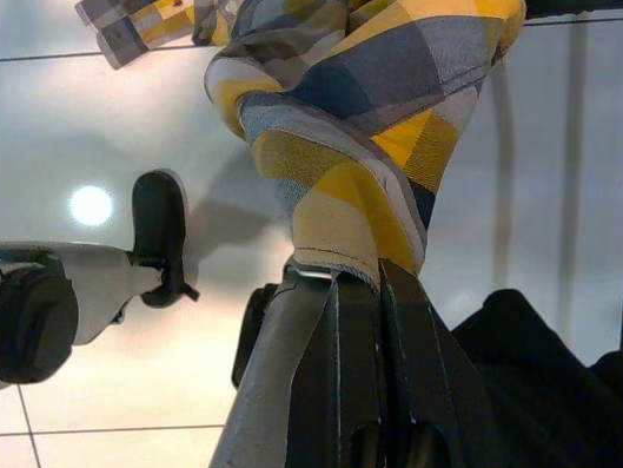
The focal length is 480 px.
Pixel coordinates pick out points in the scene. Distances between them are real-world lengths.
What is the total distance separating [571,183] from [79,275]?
60.1 centimetres

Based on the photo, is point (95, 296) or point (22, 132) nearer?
point (95, 296)

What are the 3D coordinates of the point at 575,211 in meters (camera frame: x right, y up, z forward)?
(0.365, 0.031, 0.637)

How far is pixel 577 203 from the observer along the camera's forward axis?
634 millimetres

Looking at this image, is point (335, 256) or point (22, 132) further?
point (22, 132)

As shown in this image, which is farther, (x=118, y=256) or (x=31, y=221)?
(x=31, y=221)

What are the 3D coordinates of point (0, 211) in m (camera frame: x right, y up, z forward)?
(-0.433, 0.032, 0.675)

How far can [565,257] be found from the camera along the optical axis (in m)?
0.657

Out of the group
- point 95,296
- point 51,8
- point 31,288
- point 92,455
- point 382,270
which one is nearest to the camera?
point 382,270

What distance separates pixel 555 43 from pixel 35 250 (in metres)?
0.615

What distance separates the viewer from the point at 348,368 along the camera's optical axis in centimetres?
7.4

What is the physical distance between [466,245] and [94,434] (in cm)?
64.0

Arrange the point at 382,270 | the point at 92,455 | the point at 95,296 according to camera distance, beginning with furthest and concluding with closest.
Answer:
the point at 92,455 → the point at 95,296 → the point at 382,270

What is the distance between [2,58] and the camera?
61.4 cm

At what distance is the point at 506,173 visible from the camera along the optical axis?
2.063 ft

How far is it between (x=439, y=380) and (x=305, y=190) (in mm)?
79

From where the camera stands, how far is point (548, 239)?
25.64 inches

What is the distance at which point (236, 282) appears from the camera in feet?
2.234

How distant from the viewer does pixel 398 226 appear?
130mm

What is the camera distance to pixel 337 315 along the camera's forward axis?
0.083 meters

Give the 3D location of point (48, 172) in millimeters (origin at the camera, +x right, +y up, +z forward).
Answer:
(-357, 84, 654)

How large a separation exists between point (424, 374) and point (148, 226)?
60.8 centimetres

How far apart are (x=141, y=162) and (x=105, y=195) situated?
71 millimetres
